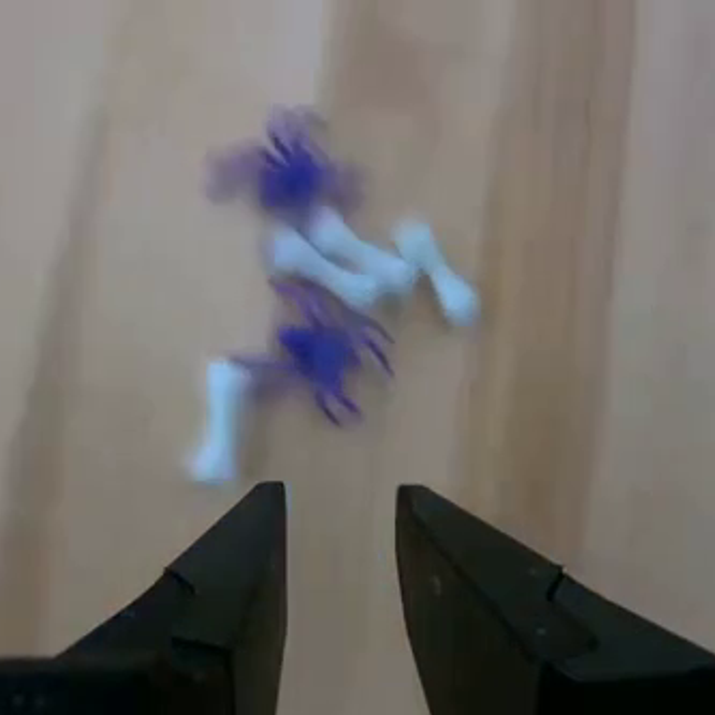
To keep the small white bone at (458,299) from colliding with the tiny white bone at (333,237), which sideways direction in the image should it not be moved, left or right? left
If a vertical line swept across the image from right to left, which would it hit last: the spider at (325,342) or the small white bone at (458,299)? the spider
